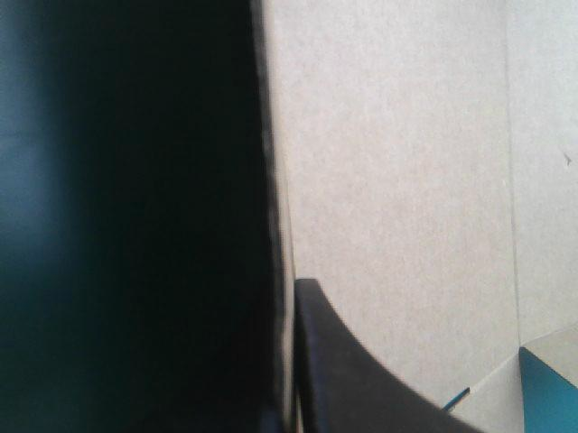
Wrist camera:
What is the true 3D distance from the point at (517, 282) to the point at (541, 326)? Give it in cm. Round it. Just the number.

5

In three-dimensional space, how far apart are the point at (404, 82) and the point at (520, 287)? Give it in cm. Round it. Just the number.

16

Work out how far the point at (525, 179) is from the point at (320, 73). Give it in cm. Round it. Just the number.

17

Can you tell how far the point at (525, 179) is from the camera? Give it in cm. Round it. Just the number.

28

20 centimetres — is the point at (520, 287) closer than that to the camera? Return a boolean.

false

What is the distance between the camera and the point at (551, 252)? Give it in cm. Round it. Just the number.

30

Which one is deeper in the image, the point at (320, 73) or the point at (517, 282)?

point at (517, 282)

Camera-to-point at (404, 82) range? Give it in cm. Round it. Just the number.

21

